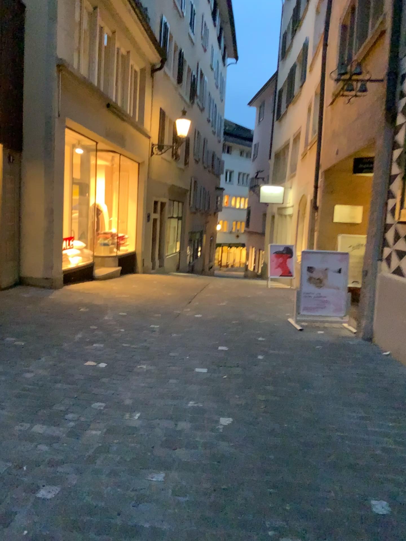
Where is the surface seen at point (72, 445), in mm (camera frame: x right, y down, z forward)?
(-713, 994, 2467)

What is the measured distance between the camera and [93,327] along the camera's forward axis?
16.2 feet

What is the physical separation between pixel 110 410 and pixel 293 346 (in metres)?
2.35

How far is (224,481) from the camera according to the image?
7.19 ft

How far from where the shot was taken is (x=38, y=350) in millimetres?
4012

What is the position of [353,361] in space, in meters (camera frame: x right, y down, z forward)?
(1.42, 0.91, 4.25)

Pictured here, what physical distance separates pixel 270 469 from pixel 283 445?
267mm

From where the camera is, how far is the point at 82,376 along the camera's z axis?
350 cm

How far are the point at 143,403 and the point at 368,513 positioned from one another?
5.14 feet

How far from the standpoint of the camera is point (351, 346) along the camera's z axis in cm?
477

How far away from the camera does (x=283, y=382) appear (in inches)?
142

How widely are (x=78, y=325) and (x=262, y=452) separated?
3025mm

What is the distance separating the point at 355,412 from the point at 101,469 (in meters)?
1.75

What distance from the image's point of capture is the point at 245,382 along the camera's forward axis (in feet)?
11.7

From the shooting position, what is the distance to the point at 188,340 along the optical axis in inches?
187

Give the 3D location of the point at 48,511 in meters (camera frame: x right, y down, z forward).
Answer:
(-0.66, 1.06, 1.93)

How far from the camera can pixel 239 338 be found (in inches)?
196

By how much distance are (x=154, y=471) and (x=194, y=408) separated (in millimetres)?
803
